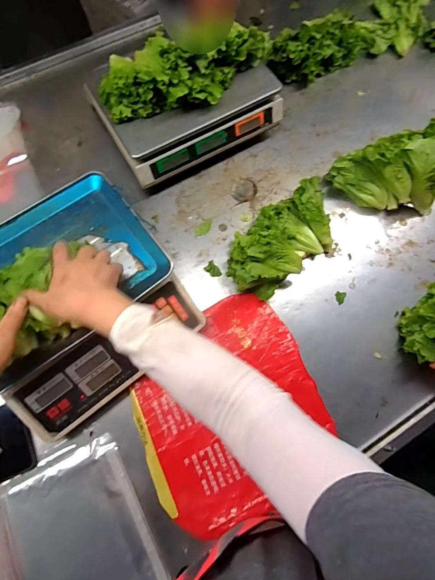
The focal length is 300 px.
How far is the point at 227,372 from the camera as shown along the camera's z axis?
1.003 ft

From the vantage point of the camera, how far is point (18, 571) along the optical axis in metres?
0.455

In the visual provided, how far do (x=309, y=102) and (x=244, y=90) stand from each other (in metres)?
0.224

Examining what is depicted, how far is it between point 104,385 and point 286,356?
1.037 feet

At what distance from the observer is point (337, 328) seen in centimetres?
58.5

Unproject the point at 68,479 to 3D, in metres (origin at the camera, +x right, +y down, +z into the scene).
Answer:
(-0.250, 0.317, 0.504)

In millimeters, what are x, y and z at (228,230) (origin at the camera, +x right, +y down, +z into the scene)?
(22, -122, 626)

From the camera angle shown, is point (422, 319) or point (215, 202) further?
point (215, 202)

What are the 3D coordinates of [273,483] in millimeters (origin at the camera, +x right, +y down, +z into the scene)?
(42, 147, 235)

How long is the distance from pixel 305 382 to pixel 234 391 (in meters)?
0.293

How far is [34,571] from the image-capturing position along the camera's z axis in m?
0.460

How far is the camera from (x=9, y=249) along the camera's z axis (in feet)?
1.631

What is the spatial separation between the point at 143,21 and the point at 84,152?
0.405 m

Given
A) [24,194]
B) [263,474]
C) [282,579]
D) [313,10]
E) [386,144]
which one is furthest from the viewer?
[313,10]

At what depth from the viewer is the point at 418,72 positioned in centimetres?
77.6

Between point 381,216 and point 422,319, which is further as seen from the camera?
point 381,216

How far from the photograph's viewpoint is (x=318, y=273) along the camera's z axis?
2.013 ft

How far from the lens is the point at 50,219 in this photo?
1.667 ft

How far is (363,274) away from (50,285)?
0.555 m

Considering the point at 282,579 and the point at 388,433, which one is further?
the point at 388,433

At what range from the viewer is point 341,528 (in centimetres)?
17.7

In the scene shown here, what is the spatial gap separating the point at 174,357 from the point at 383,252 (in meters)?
0.514

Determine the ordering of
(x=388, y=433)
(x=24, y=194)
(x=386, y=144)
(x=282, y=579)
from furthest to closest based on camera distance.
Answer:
(x=24, y=194)
(x=386, y=144)
(x=388, y=433)
(x=282, y=579)
